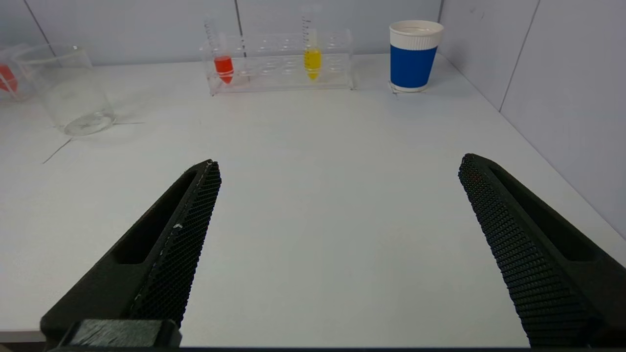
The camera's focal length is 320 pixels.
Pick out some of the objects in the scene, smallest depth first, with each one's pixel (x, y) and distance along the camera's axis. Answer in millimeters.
clear plastic cup: [65, 82]; 396 mm
blue paper cup: [414, 44]; 449 mm
tube with yellow liquid: [312, 54]; 500 mm
tube with red liquid: [222, 58]; 510 mm
clear test tube rack: [269, 62]; 635 mm

